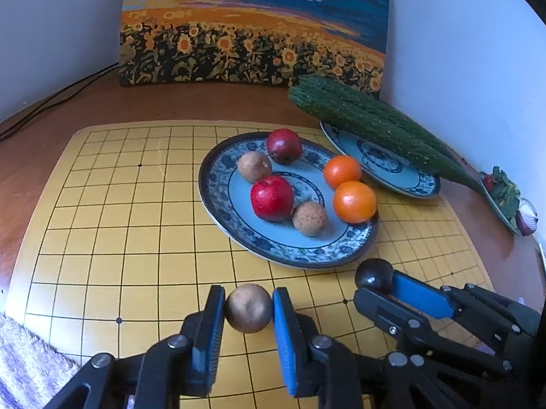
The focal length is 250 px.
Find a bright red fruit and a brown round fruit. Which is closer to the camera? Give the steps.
Bright red fruit: at (271, 196), depth ≈ 15.9 cm
Brown round fruit: at (255, 166), depth ≈ 18.2 cm
Depths: 15.9 < 18.2
Closer to the camera: bright red fruit
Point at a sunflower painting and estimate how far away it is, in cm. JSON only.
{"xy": [264, 16], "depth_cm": 29.4}
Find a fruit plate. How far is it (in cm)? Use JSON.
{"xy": [341, 242], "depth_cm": 17.5}
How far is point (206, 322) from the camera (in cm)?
8.8
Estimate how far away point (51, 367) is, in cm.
8.8
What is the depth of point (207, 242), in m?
0.165
